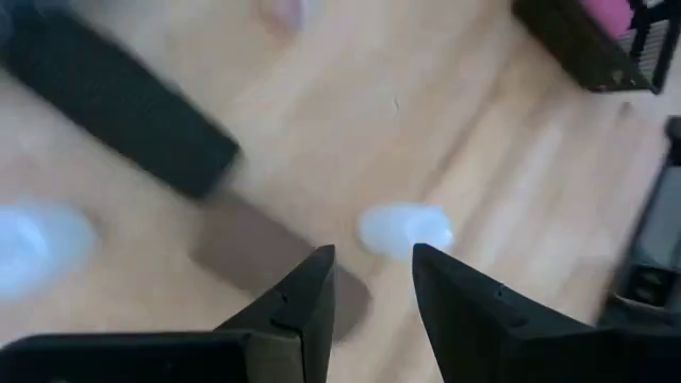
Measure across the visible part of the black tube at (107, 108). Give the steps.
True size ≈ 4.3 cm
Edge pixels: (90, 132), (141, 64)
Apparent size = √((141 - 90)² + (132 - 64)²) = 85 px
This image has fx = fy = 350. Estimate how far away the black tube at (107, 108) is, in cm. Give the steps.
Distance = focal length · true size / apparent size = 350 · 4.3 / 85 = 17.7 cm
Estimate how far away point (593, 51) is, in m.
0.299
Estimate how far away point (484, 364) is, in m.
0.064
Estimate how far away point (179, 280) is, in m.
0.192
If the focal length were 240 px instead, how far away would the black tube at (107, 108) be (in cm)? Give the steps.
Distance = focal length · true size / apparent size = 240 · 4.3 / 85 = 12.1 cm
